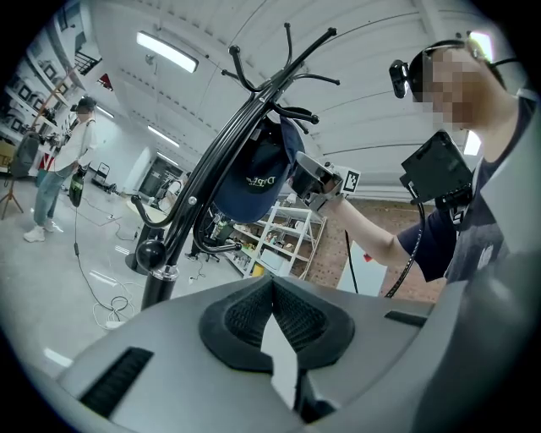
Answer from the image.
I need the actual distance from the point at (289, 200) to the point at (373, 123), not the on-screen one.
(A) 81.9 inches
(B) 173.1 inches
(A) 81.9 inches
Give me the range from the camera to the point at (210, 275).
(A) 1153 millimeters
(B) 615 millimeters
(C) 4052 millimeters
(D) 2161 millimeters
(D) 2161 millimeters
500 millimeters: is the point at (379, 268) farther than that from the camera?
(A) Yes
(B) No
(A) Yes
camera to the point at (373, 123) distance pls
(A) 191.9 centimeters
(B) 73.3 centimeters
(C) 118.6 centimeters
(C) 118.6 centimeters
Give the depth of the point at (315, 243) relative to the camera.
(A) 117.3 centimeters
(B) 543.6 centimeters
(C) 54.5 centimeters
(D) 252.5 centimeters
(D) 252.5 centimeters
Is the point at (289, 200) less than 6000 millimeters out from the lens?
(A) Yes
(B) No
(A) Yes
